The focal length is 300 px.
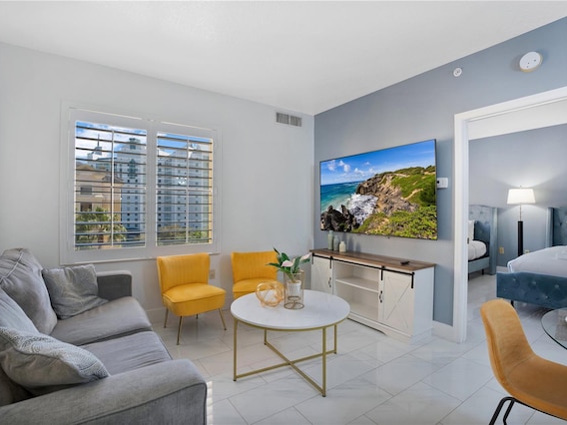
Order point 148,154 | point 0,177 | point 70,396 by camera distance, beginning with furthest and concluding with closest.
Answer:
1. point 148,154
2. point 0,177
3. point 70,396

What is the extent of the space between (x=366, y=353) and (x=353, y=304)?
1087mm

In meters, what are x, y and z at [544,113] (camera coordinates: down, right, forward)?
(-1.43, 3.76, 4.23)

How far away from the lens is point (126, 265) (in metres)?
3.30

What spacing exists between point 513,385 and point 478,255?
466 cm

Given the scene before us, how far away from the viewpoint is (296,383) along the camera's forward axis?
86.8 inches

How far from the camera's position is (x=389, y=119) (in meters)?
3.51

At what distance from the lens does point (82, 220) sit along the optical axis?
309cm

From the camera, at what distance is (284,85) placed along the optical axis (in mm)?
3547

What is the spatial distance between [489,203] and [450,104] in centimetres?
393

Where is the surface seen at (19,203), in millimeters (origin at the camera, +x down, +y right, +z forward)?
(-85, -2351, 2832)

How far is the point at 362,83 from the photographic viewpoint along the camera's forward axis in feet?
11.4

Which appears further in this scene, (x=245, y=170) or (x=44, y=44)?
(x=245, y=170)

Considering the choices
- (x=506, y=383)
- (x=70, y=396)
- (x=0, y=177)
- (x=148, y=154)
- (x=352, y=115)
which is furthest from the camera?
(x=352, y=115)

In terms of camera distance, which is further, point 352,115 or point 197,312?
point 352,115

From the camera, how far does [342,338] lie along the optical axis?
118 inches

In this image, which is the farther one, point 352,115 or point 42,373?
point 352,115

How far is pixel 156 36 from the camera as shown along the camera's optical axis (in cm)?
262

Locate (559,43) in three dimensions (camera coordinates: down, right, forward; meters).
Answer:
(-1.29, 2.10, 2.23)

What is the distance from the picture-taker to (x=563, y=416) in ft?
4.00

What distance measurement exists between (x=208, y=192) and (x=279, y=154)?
1.16 meters

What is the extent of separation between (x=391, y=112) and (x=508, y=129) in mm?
2941

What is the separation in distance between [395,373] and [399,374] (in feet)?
0.10
